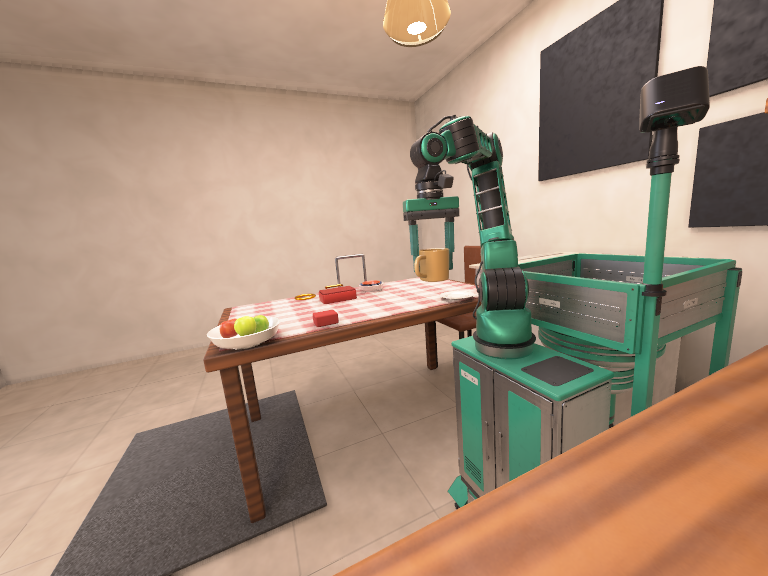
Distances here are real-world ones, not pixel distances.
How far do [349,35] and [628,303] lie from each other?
120.54 inches

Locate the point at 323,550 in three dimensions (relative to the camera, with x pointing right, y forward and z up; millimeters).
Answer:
(-229, 1125, -995)

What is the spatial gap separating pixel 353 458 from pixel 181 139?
3516mm

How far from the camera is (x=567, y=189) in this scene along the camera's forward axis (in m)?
2.34

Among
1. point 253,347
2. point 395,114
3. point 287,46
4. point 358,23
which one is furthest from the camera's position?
point 395,114

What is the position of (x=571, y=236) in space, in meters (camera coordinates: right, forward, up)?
(1.494, 2.365, 0.410)

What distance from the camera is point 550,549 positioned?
246mm

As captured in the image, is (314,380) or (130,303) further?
(130,303)

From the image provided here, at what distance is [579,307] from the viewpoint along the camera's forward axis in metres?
0.81

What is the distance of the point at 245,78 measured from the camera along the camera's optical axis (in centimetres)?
313.9

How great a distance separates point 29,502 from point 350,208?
11.529 feet

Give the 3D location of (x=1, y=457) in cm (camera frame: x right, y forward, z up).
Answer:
(-233.8, 181.4, -103.6)

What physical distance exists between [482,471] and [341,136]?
3.87 m

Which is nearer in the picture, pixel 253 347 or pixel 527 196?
pixel 253 347

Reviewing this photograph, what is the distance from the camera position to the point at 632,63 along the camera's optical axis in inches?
71.79

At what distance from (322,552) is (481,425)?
800 mm

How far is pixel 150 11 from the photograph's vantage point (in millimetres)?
2147

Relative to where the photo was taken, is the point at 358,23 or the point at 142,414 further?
the point at 358,23

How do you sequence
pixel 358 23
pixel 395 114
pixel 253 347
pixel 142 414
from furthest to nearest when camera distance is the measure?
pixel 395 114 > pixel 358 23 > pixel 142 414 > pixel 253 347

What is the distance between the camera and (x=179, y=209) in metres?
3.20

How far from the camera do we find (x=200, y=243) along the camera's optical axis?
3327mm

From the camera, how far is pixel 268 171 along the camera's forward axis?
3.50 metres

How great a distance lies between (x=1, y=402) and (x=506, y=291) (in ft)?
13.40
